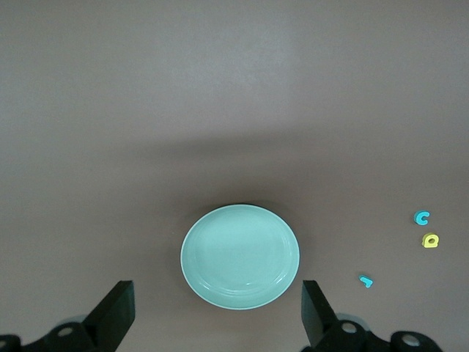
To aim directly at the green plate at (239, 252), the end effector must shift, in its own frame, down.
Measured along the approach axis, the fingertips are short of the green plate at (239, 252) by 32.0 cm.
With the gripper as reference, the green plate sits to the right.
